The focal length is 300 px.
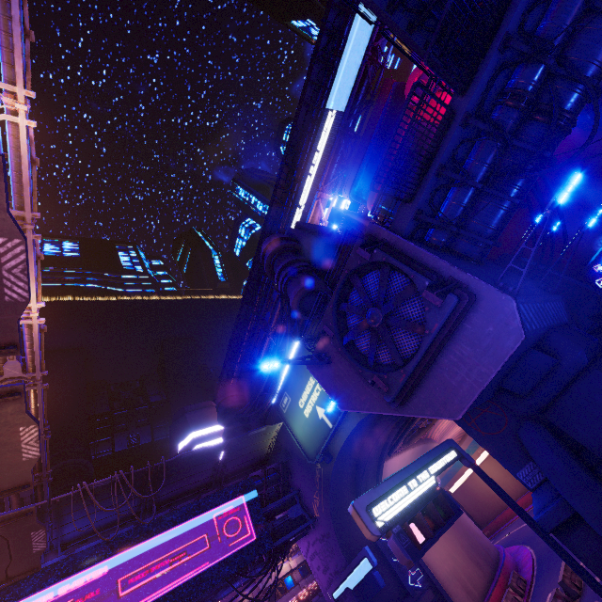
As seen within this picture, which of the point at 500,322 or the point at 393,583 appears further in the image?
the point at 393,583

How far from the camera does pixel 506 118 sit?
9.27 metres

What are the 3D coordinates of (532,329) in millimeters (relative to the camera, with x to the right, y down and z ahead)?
(6506, 805, 8445)

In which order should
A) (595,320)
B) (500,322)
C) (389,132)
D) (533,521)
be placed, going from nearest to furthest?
(500,322) < (533,521) < (595,320) < (389,132)

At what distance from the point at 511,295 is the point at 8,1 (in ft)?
63.5

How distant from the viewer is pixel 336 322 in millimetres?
11773

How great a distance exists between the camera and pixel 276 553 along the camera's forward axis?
2025 centimetres

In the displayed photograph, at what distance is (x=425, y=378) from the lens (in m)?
9.79

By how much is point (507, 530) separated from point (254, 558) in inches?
1850

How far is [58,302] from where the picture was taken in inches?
2781

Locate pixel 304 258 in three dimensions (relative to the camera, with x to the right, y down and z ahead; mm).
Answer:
(222, -2888, 20312)

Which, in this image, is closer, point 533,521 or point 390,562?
point 533,521

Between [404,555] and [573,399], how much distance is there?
7.02 metres

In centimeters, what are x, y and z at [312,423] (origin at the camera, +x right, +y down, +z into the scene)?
(82, 854, 2094)

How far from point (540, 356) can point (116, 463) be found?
86.6 m

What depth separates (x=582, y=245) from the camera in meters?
22.1

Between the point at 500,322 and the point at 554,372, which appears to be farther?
the point at 554,372

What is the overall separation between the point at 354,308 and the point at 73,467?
64071 mm

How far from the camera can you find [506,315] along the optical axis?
8.00m

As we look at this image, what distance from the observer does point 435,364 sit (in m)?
9.51

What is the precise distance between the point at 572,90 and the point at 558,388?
9.00m

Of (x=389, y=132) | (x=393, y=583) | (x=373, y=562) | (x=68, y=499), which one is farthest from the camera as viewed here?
(x=389, y=132)

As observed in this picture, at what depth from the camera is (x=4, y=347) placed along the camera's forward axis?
20.4 ft
